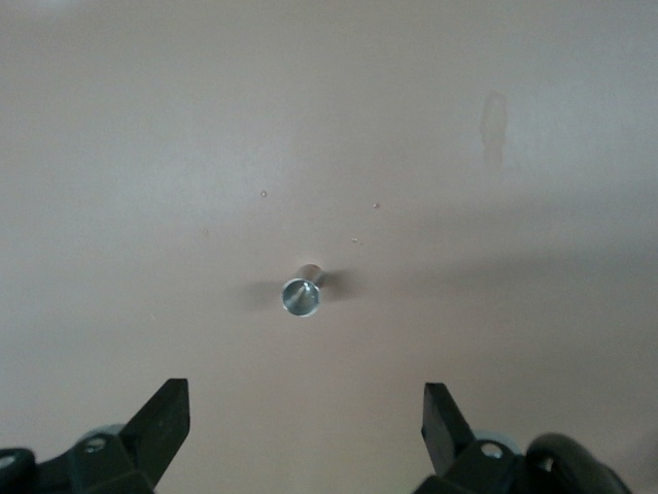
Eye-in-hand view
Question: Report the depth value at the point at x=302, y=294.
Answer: I'd estimate 504 millimetres.

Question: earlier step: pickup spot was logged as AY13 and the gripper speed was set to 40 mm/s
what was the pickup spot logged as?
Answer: AY13

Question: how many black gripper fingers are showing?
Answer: two

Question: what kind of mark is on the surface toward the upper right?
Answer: a faint elongated smudge

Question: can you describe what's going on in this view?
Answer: a small shiny metal object sits near the middle of a plain pale surface, with soft shadows beside it. a few tiny droplet-like specks are scattered nearby, and dark gripper parts poke in from the bottom corners.

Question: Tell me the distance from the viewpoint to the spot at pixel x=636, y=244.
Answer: Roughly 576 millimetres from the viewpoint.

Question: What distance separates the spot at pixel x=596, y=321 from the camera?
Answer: Close to 594 millimetres.

